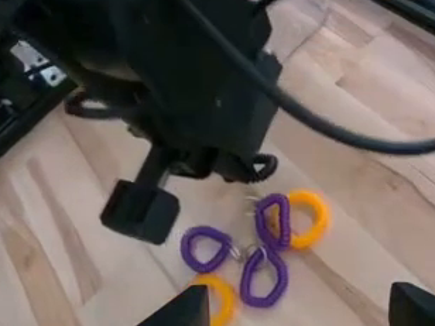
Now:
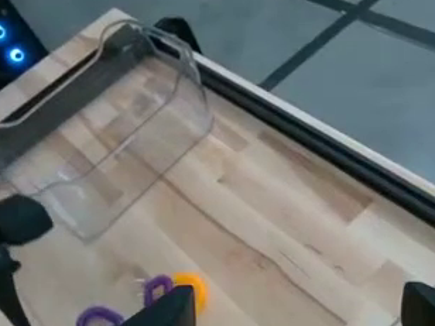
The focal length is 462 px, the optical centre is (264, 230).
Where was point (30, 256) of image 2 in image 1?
[126, 168]
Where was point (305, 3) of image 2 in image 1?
out of view
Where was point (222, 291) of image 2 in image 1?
[345, 213]
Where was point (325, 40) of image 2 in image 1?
out of view
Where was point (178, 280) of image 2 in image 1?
[293, 198]
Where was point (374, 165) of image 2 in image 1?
out of view
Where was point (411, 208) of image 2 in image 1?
out of view
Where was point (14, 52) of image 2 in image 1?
out of view
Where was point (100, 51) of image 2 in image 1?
out of view
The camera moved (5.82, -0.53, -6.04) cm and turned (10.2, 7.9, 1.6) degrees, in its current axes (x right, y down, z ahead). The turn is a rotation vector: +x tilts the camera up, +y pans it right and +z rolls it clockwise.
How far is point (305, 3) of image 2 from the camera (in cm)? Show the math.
Same point in image 1: out of view, so can't triangulate
Depth by eye ≈ 215.2 cm
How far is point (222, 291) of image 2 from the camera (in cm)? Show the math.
Same point in image 1: (345, 213)
Lens distortion: small
Corrected for the turn = (345, 213) rotated by (-10.2, -7.9, -1.6) degrees = (281, 294)
Disparity in x = 281 - 222 = 59 px
Pixels from centre = 281 - 264 = 17 px
Depth = (focal length · move right - pixels from centre · move ahead) / disparity = (462 · 5.82 - 17 · (-6.04)) / 59 = (2688.84 - (-102.68)) / 59 = 2791.52 / 59 = 47.3 cm
